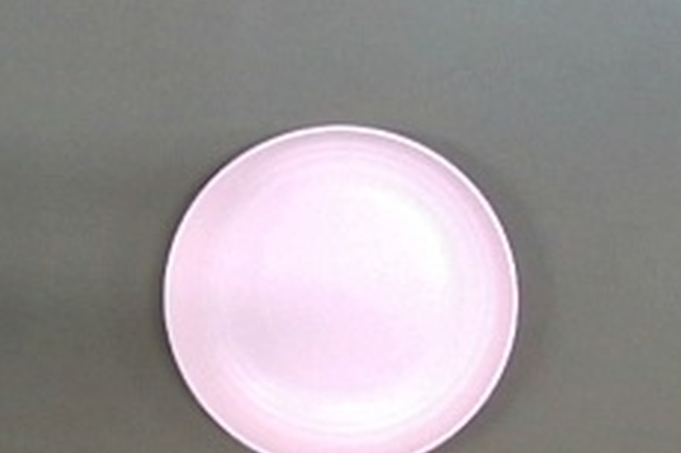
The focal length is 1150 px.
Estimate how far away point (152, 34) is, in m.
0.652
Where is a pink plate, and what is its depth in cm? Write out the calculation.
Location: (344, 279)
Edges: (167, 300), (516, 300)
Size in the image = 516 − 167 = 349 px
Actual size ≈ 19.6 cm
Distance from the camera = focal length × actual size / size in the image = 1150 × 19.6 / 349 = 64.6 cm
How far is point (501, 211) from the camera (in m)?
0.657
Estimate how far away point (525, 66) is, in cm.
64.9
